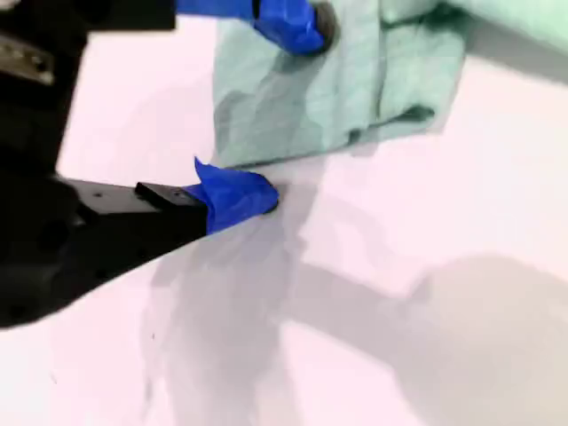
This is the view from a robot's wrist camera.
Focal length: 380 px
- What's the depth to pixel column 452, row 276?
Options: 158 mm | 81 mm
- 81 mm
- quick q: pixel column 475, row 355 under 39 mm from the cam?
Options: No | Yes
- No
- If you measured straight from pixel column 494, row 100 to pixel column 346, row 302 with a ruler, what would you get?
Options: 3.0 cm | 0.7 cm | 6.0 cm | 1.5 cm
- 6.0 cm
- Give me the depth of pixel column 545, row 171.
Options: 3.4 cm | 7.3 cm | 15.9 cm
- 7.3 cm
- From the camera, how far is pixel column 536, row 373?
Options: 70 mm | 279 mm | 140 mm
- 70 mm
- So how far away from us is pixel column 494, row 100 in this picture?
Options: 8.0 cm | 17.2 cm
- 8.0 cm
